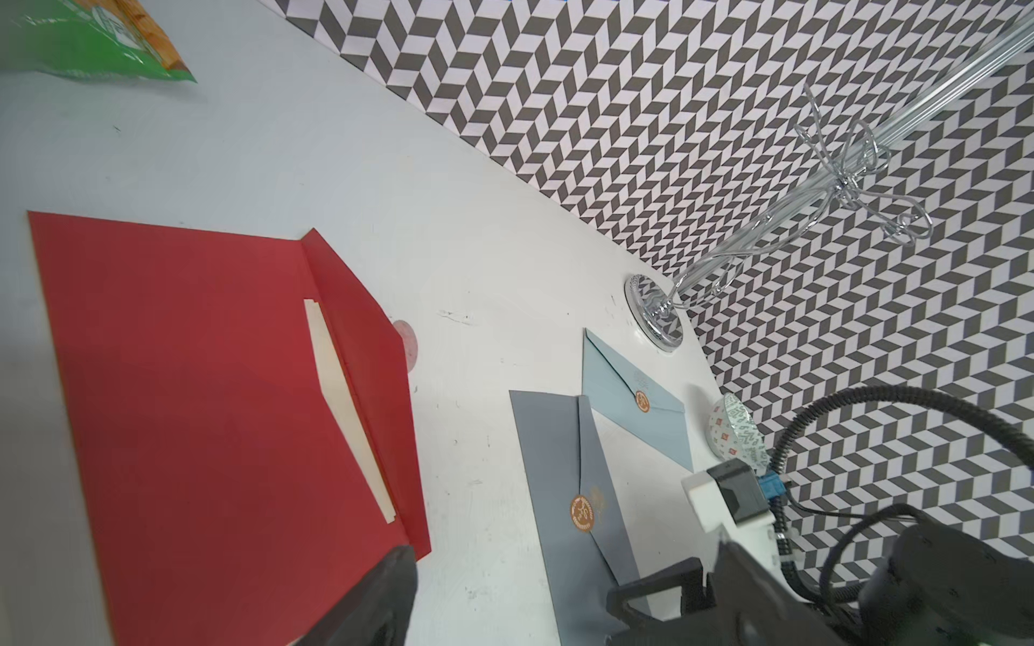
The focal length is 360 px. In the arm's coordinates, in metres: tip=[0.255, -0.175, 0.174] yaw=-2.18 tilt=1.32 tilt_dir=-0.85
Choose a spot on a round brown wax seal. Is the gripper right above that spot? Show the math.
Round brown wax seal: pixel (583, 519)
Spot straight below the gripper: (334, 627)
Gap right in the picture ≈ 0.186 m
Gap up in the picture ≈ 0.090 m
Picture right, in the arm's axes = (cos(yaw), sin(yaw)) = (cos(-2.18), sin(-2.18)) = (-0.572, -0.820)
Picture up, in the arm's axes = (-sin(yaw), cos(yaw)) = (0.820, -0.572)
Move = gap right * picture right + gap up * picture up = 0.186 * (-0.572, -0.820) + 0.090 * (0.820, -0.572) = (-0.033, -0.204) m
Goal = tip + move = (0.255, -0.175) + (-0.033, -0.204) = (0.222, -0.379) m
Distance to move = sqrt((-0.033)^2 + (-0.204)^2) = 0.207 m
Lined up (within 0.02 m)? 0.207 >= 0.02, so no
